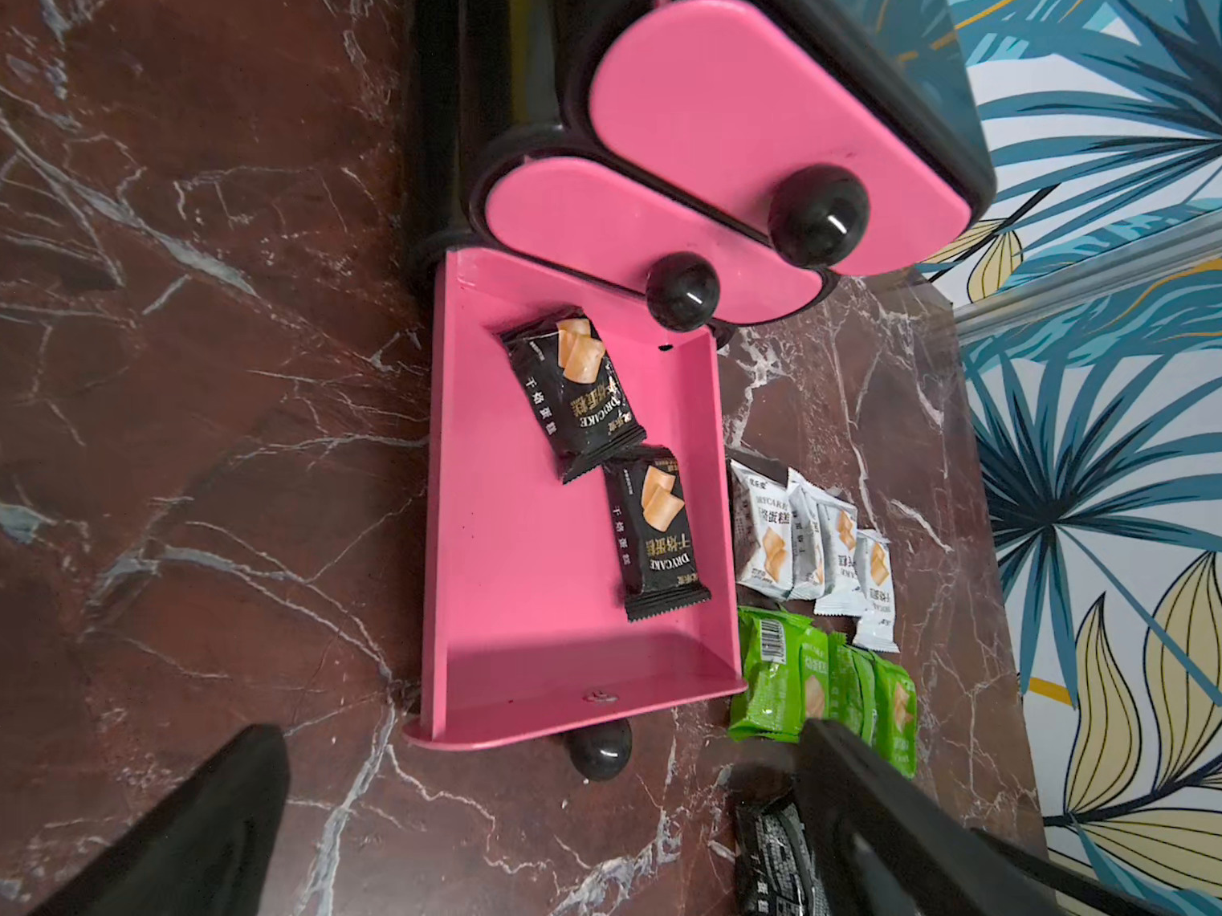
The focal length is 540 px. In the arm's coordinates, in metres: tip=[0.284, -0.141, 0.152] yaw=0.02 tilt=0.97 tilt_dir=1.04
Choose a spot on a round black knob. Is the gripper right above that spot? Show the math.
Round black knob: pixel (817, 221)
Going straight down, the gripper lands at: (313, 680)
Error right in the picture ≈ 0.096 m
Error up in the picture ≈ 0.134 m
Picture right, in the arm's axes = (cos(yaw), sin(yaw)) = (cos(0.02), sin(0.02)) = (1.000, 0.020)
Picture up, in the arm's axes = (-sin(yaw), cos(yaw)) = (-0.020, 1.000)
Move = error right × picture right + error up × picture up = 0.096 × (1.000, 0.020) + 0.134 × (-0.020, 1.000) = (0.093, 0.136) m
New position = tip + move = (0.284, -0.141) + (0.093, 0.136) = (0.377, -0.005) m
Length of the move = √(0.093² + 0.136²) = 0.165 m
Lined up (within 0.02 m)? 0.165 ≥ 0.02, so no
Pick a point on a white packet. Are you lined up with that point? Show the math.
White packet: pixel (759, 498)
Going straight down, the gripper lands at: (313, 680)
Error right in the picture ≈ 0.267 m
Error up in the picture ≈ 0.092 m
Picture right, in the arm's axes = (cos(yaw), sin(yaw)) = (cos(0.02), sin(0.02)) = (1.000, 0.020)
Picture up, in the arm's axes = (-sin(yaw), cos(yaw)) = (-0.020, 1.000)
Move = error right × picture right + error up × picture up = 0.267 × (1.000, 0.020) + 0.092 × (-0.020, 1.000) = (0.265, 0.097) m
New position = tip + move = (0.284, -0.141) + (0.265, 0.097) = (0.549, -0.044) m
Length of the move = √(0.265² + 0.097²) = 0.282 m
Lined up (within 0.02 m)? 0.282 ≥ 0.02, so no
